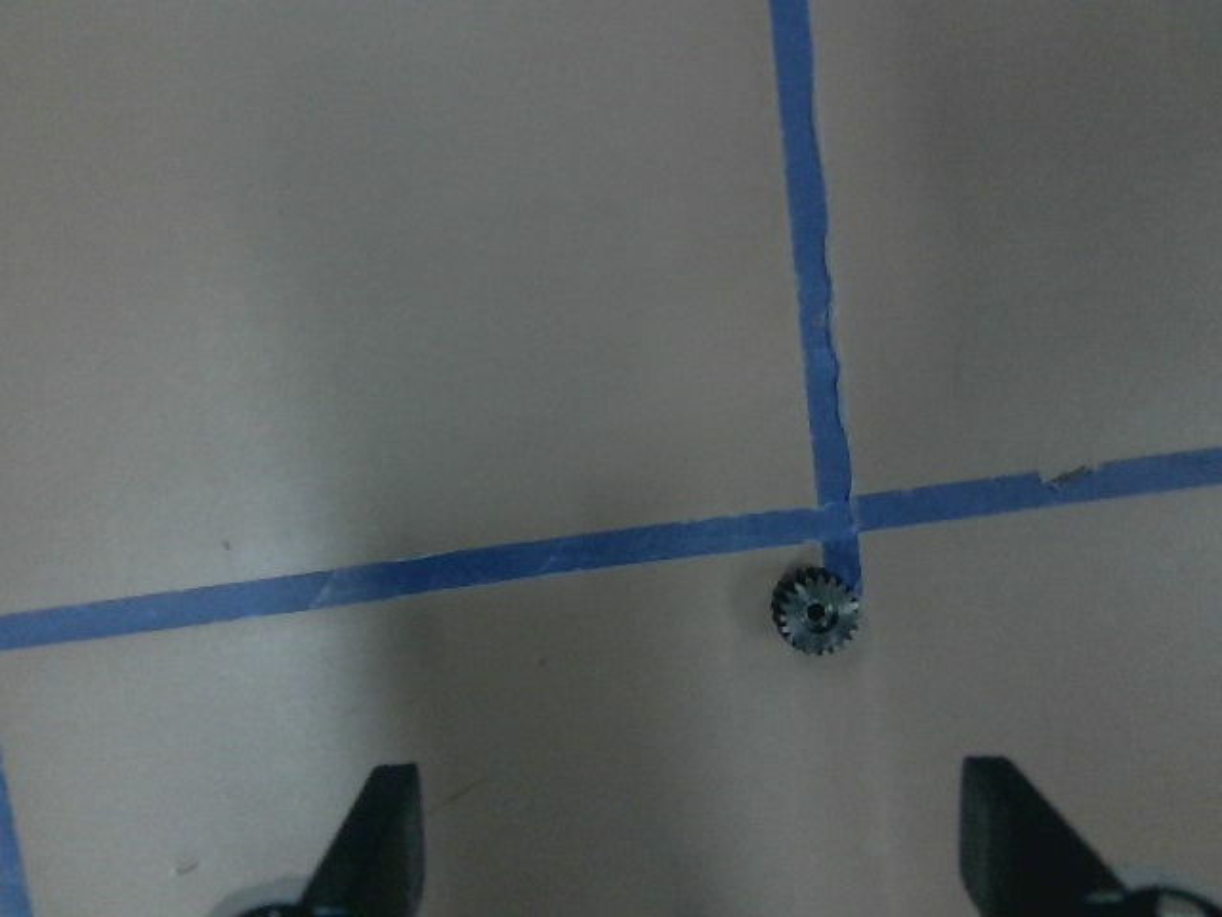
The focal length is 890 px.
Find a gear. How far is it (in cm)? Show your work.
Pixel: (812, 600)
Endpoints: (787, 577), (843, 645)
Apparent size = sqrt((843 - 787)^2 + (645 - 577)^2) = 88 px
True size: about 2.3 cm
Distance = focal length * true size / apparent size = 890 * 2.3 / 88 = 23.3 cm
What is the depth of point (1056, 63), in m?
0.225
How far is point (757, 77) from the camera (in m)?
0.226
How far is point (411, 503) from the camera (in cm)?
23.7
